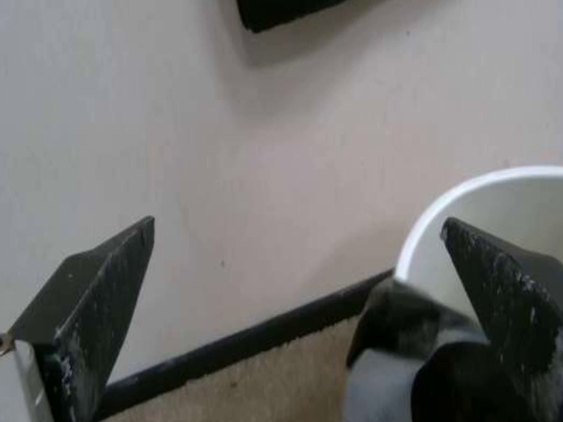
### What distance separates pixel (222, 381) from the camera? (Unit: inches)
22.6 inches.

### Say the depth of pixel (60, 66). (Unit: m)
0.318 meters.

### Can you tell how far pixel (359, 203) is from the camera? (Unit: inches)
20.1 inches.

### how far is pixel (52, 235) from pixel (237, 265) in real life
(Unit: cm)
23.5 centimeters.

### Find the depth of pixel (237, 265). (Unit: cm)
50.3 centimeters.

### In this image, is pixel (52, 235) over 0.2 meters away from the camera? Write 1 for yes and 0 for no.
1

